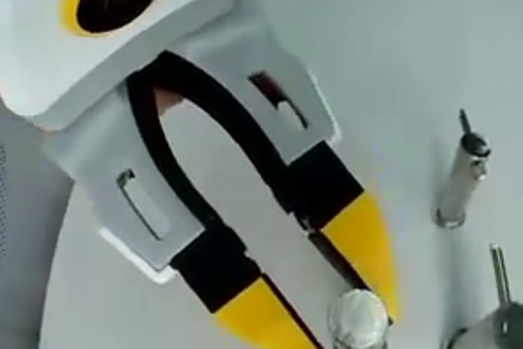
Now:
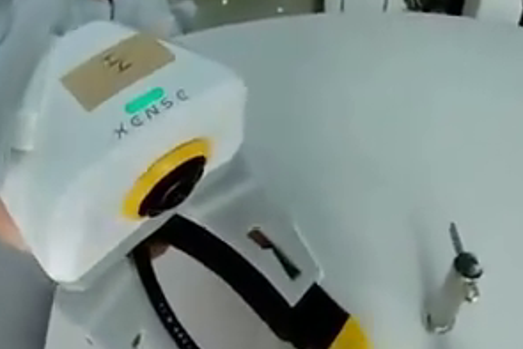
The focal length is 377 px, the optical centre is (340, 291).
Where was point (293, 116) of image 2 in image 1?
[315, 29]
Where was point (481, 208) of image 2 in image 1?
[499, 118]
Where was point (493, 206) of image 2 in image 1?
[511, 118]
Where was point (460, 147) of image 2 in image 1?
[480, 64]
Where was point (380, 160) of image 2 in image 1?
[399, 69]
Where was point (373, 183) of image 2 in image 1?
[391, 88]
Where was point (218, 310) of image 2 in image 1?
[230, 200]
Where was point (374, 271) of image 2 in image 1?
[387, 167]
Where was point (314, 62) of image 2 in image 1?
out of view
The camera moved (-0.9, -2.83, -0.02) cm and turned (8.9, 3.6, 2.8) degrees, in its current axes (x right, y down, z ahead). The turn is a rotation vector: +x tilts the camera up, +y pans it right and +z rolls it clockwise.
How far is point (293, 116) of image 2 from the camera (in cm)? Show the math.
Match in image 1: (315, 29)
Lens distortion: too large to triangulate
Depth ≈ 28.2 cm
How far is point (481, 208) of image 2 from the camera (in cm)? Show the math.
Match in image 1: (499, 118)
Lens distortion: too large to triangulate
Depth ≈ 24.0 cm
